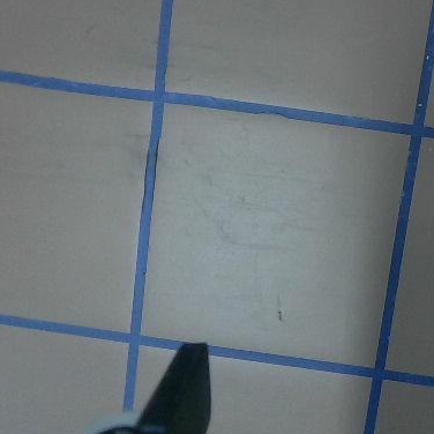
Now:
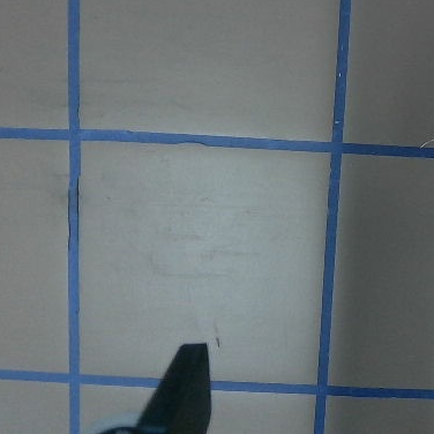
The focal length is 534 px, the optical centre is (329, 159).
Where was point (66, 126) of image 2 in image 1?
[151, 87]
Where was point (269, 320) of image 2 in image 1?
[333, 298]
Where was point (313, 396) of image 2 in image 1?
[369, 379]
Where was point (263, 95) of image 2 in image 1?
[349, 72]
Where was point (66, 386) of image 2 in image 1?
[125, 345]
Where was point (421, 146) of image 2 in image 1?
out of view
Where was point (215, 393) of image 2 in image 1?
[272, 366]
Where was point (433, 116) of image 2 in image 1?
out of view
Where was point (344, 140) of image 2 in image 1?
[426, 123]
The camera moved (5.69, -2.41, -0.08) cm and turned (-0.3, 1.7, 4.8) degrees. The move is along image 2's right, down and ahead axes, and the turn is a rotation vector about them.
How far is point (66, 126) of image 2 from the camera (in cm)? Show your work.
Same point in image 1: (151, 87)
Lens distortion: small
With the camera's turn undone = (151, 87) rotated by (0.3, -1.7, -4.8) degrees = (128, 99)
Disparity in x = 128 − 66 = 62 px
Pixels from centre = 128 − 329 = -201 px
Depth = (focal length × move right − pixels from centre × move ahead) ÷ disparity = (534 × 5.69 − (-201) × (-0.08)) ÷ 62 = (3038.46 − 16.08) ÷ 62 = 3022.38 ÷ 62 = 48.7 cm
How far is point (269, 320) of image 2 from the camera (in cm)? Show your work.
Same point in image 1: (333, 298)
Lens distortion: small
With the camera's turn undone = (333, 298) rotated by (0.3, -1.7, -4.8) degrees = (329, 295)
Disparity in x = 329 − 269 = 60 px
Pixels from centre = 329 − 329 = 0 px
Depth = (focal length × move right − pixels from centre × move ahead) ÷ disparity = (534 × 5.69 − 0 × (-0.08)) ÷ 60 = (3038.46 − 0) ÷ 60 = 3038.46 ÷ 60 = 50.6 cm
